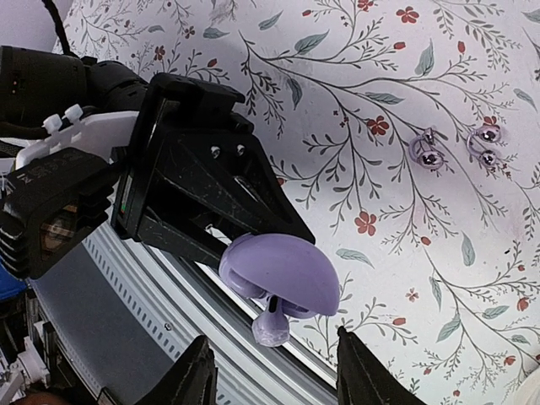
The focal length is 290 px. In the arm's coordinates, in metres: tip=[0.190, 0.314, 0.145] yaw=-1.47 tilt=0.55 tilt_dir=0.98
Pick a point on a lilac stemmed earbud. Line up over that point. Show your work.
Lilac stemmed earbud: pixel (278, 267)
Where the gripper would land: (300, 316)
Error right in the image ≈ 0.000 m
Error up in the image ≈ 0.029 m
Image right, in the arm's axes = (cos(yaw), sin(yaw)) = (cos(-1.47), sin(-1.47)) = (0.101, -0.995)
Image up, in the arm's axes = (-sin(yaw), cos(yaw)) = (0.995, 0.101)
Move = error right × image right + error up × image up = 0.000 × (0.101, -0.995) + 0.029 × (0.995, 0.101) = (0.029, 0.003) m
Goal = tip + move = (0.190, 0.314) + (0.029, 0.003) = (0.219, 0.317) m
Length of the move = √(0.029² + 0.003²) = 0.029 m
Already lined up (within 0.02 m)? 0.029 ≥ 0.02, so no
